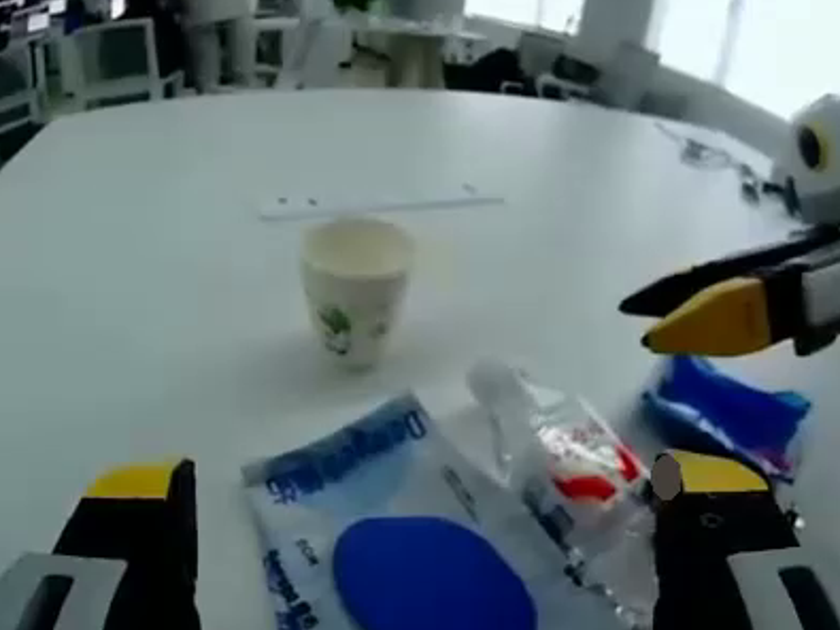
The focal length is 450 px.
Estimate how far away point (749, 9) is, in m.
1.606
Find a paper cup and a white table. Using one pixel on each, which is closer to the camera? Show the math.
Paper cup: at (358, 290), depth ≈ 24.6 cm
White table: at (113, 301), depth ≈ 30.9 cm
Compare the depths: 24.6 < 30.9
Closer: paper cup
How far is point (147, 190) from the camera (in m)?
0.470
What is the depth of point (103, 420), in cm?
22.0
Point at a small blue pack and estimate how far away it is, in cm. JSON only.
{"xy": [730, 411], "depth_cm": 24.5}
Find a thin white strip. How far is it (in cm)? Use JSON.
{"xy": [377, 201], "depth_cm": 50.1}
